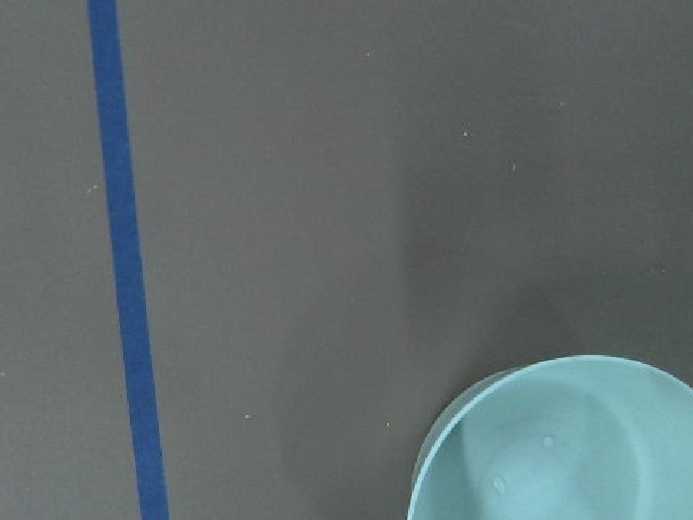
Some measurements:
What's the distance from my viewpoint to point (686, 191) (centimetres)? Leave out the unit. 26.8
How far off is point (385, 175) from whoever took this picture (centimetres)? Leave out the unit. 25.6
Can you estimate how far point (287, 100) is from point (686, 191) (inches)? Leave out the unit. 6.4
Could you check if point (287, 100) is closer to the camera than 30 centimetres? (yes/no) yes
